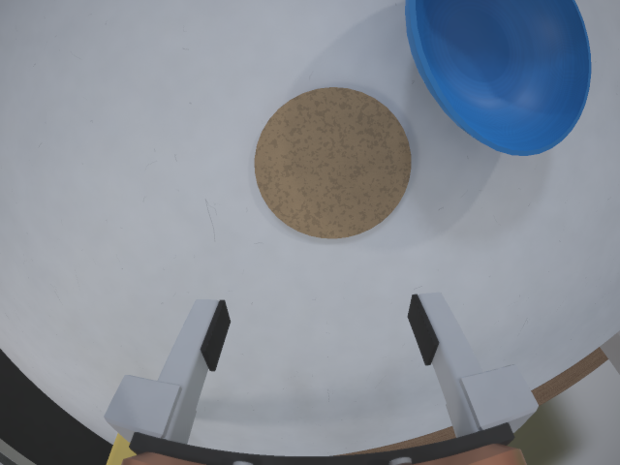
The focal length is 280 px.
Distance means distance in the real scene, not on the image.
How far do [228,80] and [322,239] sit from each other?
125 mm

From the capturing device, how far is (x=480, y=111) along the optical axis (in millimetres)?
145

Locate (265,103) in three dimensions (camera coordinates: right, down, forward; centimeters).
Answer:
(-2.7, -7.9, 15.8)

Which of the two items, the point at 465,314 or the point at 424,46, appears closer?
the point at 424,46

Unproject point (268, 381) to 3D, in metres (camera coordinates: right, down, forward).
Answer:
(-0.047, 0.169, 0.288)

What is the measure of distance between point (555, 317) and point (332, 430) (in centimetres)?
36.0

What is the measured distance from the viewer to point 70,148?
0.163 metres

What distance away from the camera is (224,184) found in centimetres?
18.3

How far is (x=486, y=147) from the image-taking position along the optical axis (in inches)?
6.62

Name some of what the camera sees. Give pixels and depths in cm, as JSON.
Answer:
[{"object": "coaster", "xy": [332, 163], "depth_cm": 17.2}, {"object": "bowl", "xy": [504, 68], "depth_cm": 13.7}]

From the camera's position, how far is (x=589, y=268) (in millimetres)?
224

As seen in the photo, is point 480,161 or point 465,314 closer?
point 480,161

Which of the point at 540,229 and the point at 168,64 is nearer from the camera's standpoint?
the point at 168,64

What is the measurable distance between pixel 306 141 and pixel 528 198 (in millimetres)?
187

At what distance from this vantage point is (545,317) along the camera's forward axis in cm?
25.6

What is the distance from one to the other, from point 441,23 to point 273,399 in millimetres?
404

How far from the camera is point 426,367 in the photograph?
11.11 inches

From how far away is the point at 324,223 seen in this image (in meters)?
0.192
